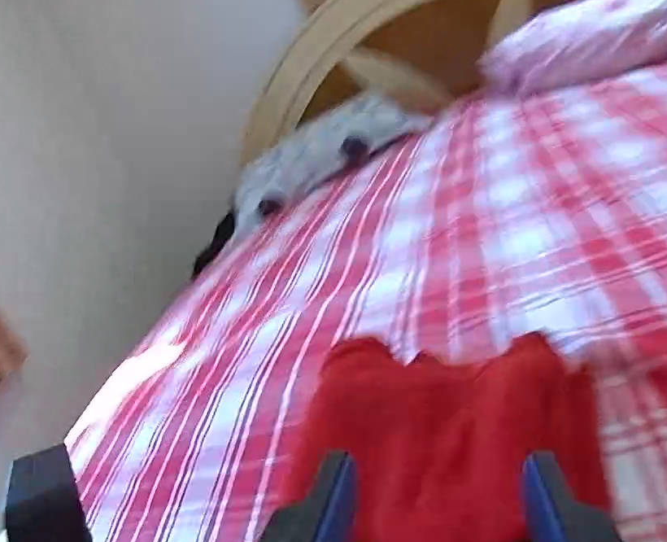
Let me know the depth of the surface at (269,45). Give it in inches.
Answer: 68.8
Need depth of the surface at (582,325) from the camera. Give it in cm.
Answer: 32.5
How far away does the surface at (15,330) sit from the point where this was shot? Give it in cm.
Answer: 148.3
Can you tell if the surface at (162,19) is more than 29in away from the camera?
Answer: yes
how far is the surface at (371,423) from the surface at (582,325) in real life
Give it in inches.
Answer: 6.6
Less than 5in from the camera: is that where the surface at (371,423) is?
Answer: no
